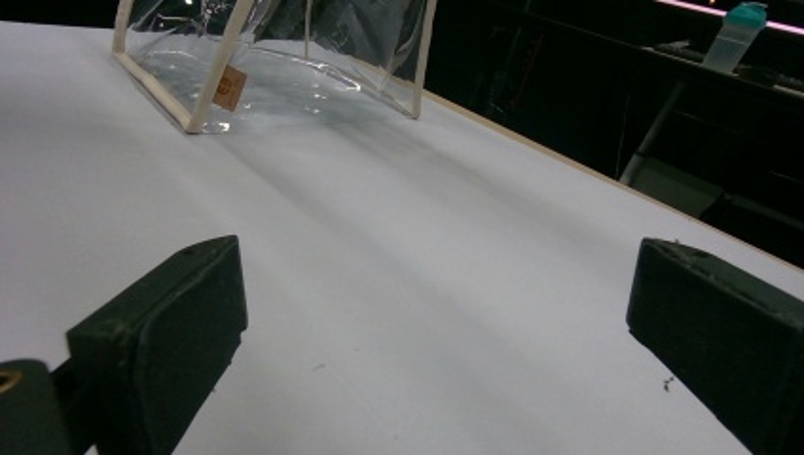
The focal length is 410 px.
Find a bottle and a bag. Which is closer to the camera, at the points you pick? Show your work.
Bottle: pixel (734, 33), depth ~ 100.2 cm
Bag: pixel (285, 57), depth ~ 40.8 cm
Comparison: 40.8 < 100.2
Closer to the camera: bag
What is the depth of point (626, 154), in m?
1.730
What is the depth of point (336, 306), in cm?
20.2
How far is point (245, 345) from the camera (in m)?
0.171
